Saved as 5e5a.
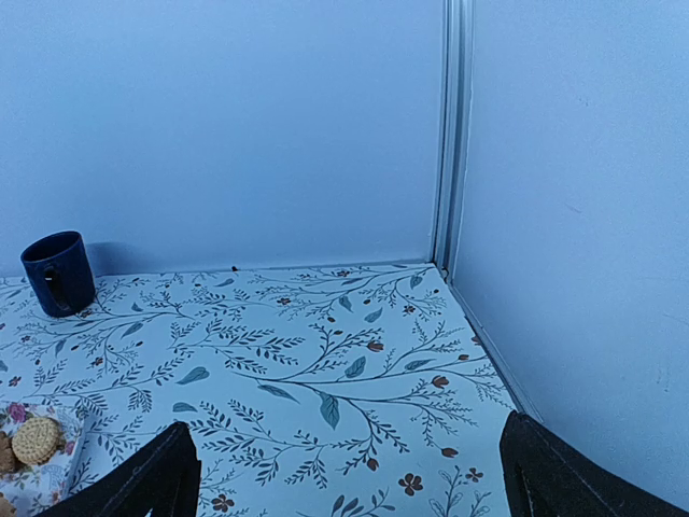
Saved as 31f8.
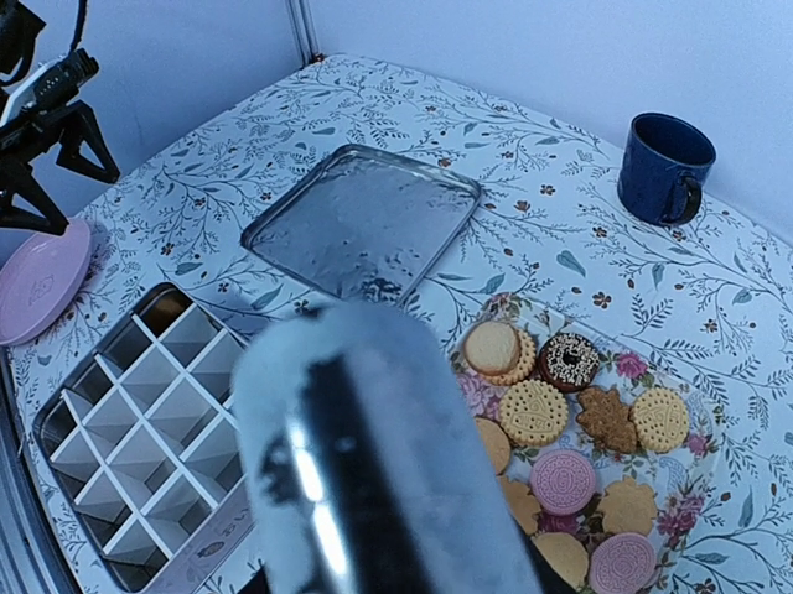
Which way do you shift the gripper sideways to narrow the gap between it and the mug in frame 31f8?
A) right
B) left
A
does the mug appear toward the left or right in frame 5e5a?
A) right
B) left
B
